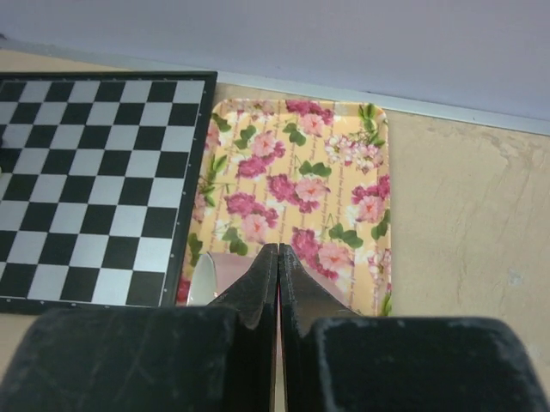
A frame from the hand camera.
Q1. how far apart pixel (524, 42) and pixel (404, 364)
Report lengths in cm. Roughly is fine. Number only.
A1. 43

Q2. Which of pixel (404, 364) and pixel (434, 124) is at the front, depth-wise?
A2. pixel (404, 364)

Q3. Which one's further back, pixel (375, 81) or pixel (492, 181)?
A3. pixel (375, 81)

Q4. In this picture, how far from the camera is pixel (277, 42)? Report lengths in cm. Roughly is fine. Number only.
A4. 42

